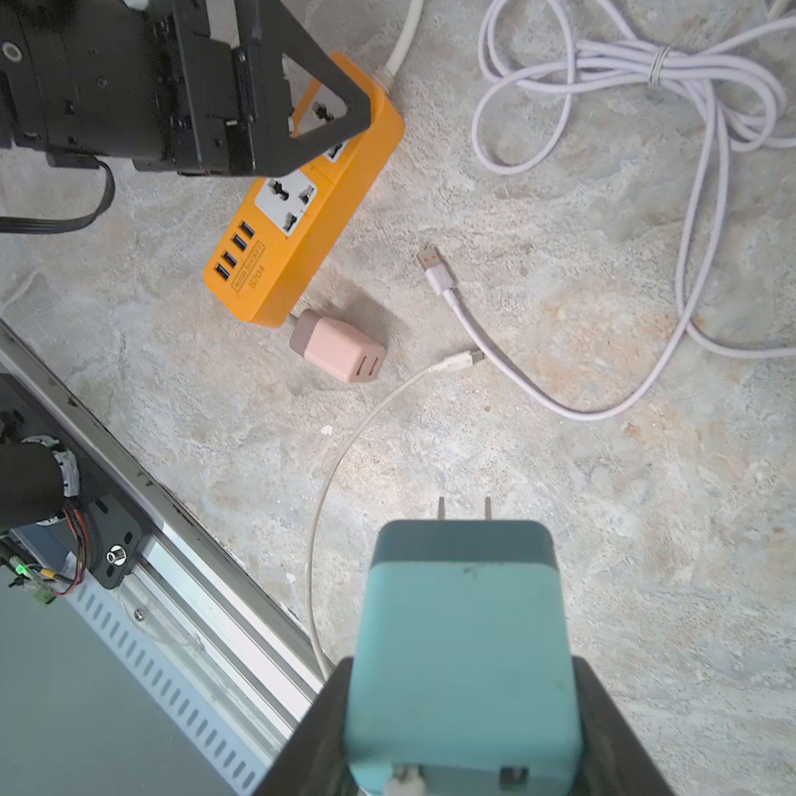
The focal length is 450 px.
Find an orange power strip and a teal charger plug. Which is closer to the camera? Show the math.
Orange power strip: pixel (294, 213), depth ~ 28.0 cm
Teal charger plug: pixel (462, 703), depth ~ 7.2 cm
Compare the depths: 7.2 < 28.0
Closer: teal charger plug
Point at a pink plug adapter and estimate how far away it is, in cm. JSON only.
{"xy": [329, 341], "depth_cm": 26.9}
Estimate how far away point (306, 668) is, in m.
0.338
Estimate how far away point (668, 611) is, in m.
0.269
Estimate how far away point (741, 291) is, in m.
0.247
